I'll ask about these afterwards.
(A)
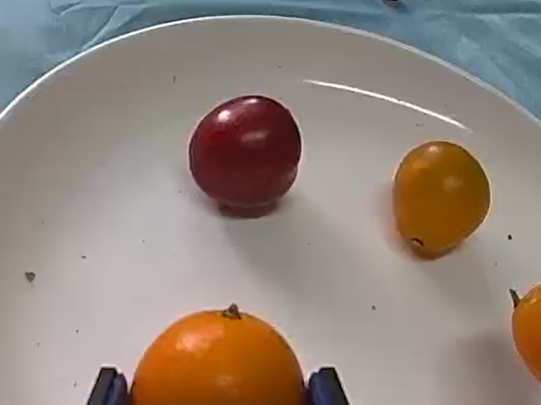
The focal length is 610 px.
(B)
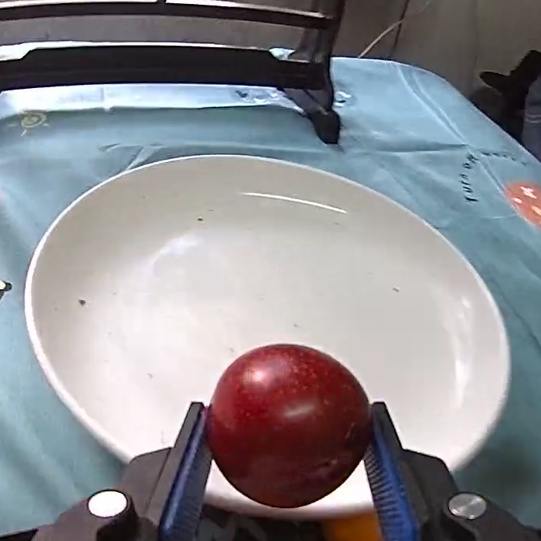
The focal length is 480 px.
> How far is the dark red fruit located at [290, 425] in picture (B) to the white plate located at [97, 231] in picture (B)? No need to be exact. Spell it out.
two hundred ten millimetres
